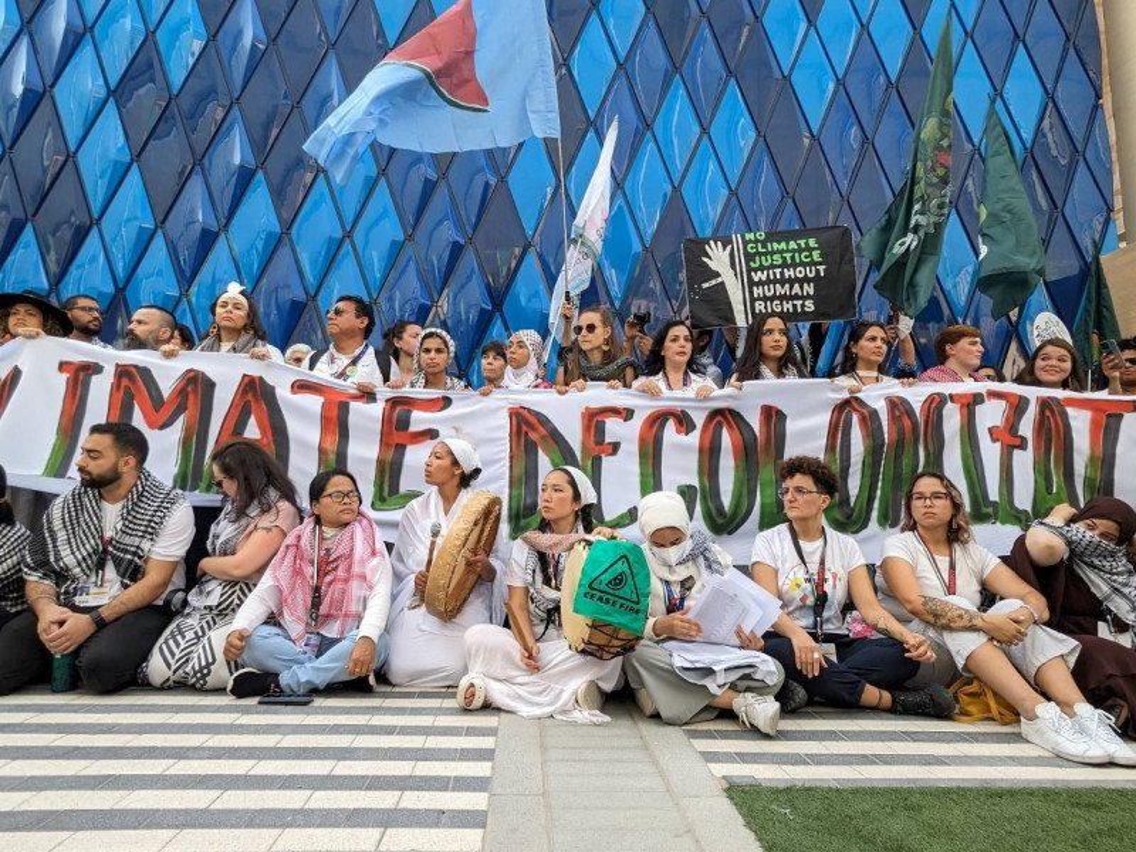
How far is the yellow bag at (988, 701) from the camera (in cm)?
352.9
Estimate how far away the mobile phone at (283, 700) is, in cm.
344.4
